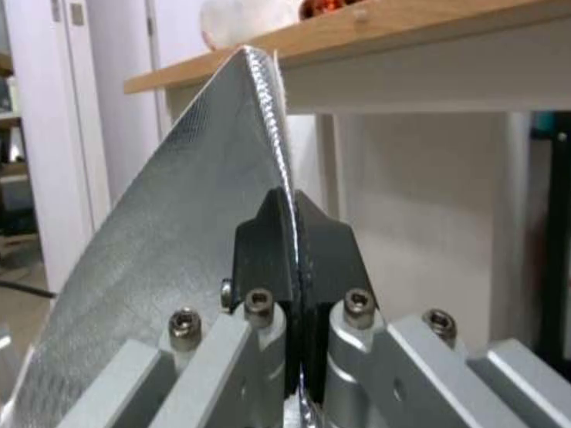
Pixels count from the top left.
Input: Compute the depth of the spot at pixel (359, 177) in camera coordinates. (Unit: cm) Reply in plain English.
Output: The spot at pixel (359, 177) sits about 119.1 cm away.
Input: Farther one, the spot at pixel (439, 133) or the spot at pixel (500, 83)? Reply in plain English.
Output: The spot at pixel (439, 133) is the more distant one.
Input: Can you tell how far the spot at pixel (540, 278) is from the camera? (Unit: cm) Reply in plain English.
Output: That's 109.4 cm.
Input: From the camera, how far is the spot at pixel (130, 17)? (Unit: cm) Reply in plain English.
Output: The spot at pixel (130, 17) sits about 113.7 cm away.
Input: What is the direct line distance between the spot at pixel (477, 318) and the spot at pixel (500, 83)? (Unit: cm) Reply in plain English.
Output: The distance is about 79.3 cm.
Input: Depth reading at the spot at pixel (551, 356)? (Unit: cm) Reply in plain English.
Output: Looks like 97.4 cm.
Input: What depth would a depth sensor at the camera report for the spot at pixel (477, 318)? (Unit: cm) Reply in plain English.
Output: 97.3 cm or so.
